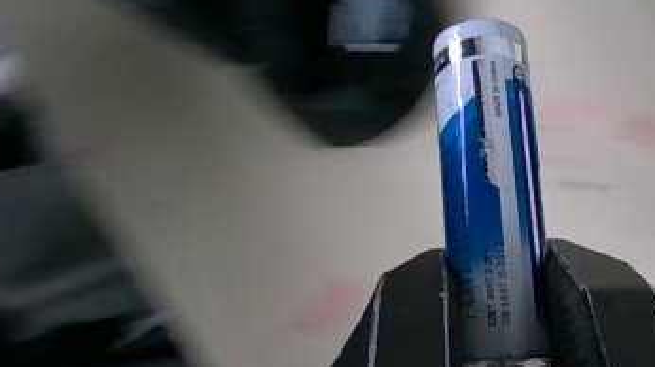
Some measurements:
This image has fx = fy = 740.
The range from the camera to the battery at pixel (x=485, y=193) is ten centimetres.
